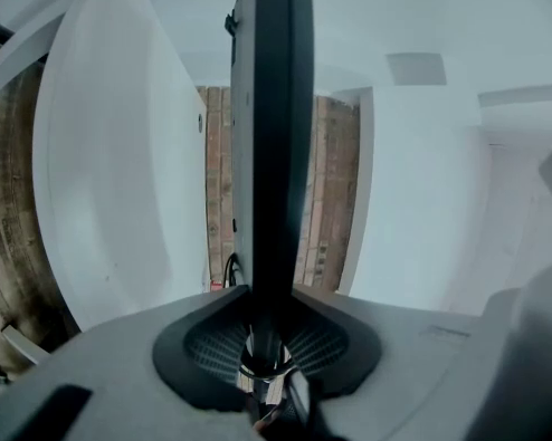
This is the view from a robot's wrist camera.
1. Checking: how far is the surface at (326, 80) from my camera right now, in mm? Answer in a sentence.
The camera is separated from the surface at (326, 80) by 565 mm.
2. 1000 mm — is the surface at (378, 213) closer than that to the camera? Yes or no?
yes
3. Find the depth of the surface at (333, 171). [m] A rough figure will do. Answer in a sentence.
The camera sees the surface at (333, 171) at a depth of 0.79 m.
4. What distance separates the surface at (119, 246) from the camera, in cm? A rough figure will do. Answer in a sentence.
The surface at (119, 246) appears at a camera distance of 16 cm.
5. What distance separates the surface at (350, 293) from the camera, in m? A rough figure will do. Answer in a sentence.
The surface at (350, 293) appears at a camera distance of 0.83 m.
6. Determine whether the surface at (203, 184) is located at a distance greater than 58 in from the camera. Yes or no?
no
